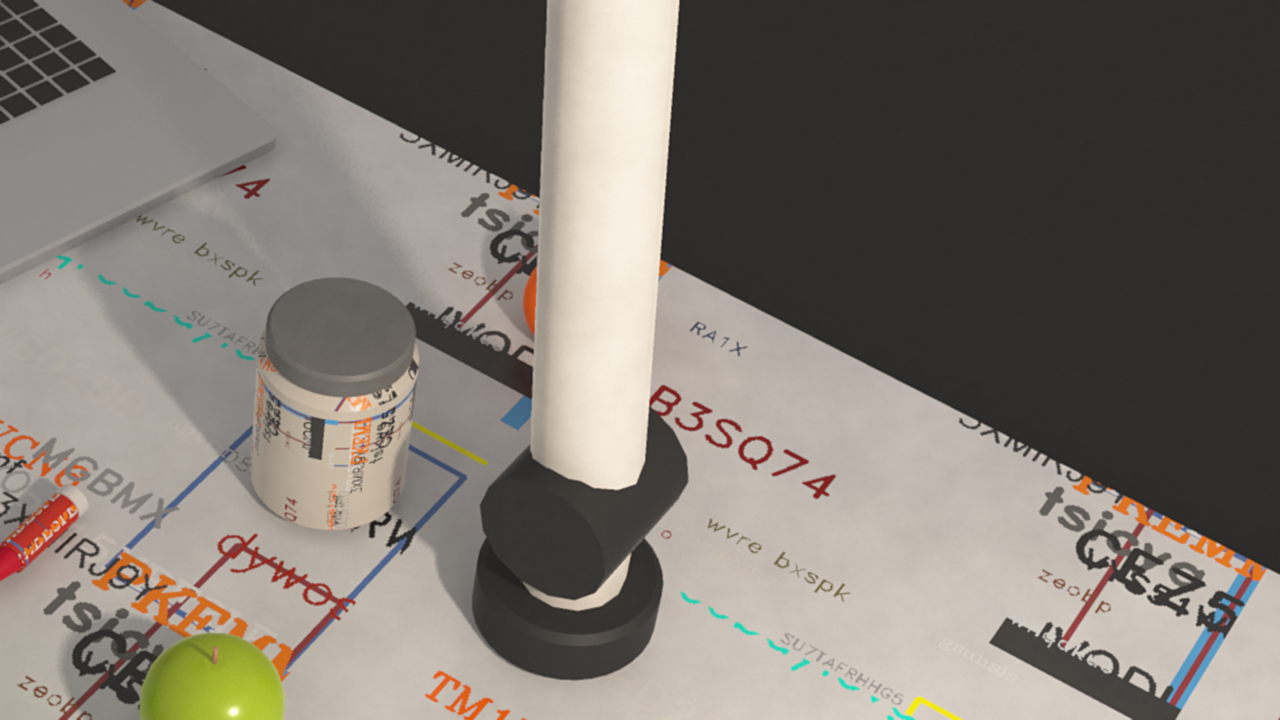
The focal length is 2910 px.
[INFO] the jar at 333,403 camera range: 5 feet.
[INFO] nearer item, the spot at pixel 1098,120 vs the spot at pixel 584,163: The spot at pixel 584,163.
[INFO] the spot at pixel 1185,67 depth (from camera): 10 feet.
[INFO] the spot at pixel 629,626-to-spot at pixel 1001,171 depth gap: 4 feet.
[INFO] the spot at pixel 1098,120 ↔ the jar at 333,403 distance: 5 feet.
